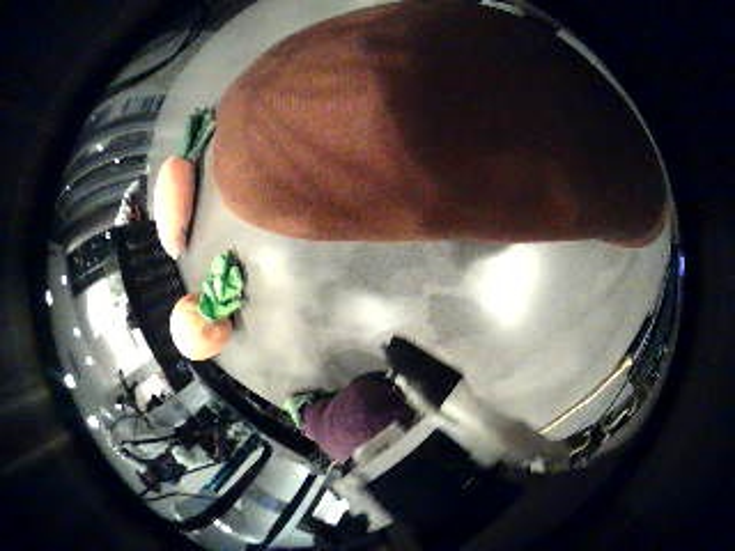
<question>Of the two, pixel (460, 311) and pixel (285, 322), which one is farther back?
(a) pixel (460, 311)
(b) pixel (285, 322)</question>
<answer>(b) pixel (285, 322)</answer>
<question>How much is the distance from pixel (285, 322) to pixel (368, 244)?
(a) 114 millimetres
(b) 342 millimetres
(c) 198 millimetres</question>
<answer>(a) 114 millimetres</answer>
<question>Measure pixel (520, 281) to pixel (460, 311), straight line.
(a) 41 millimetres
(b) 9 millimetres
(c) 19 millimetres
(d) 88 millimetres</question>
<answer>(a) 41 millimetres</answer>
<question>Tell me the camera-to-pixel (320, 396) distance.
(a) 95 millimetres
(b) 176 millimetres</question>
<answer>(b) 176 millimetres</answer>
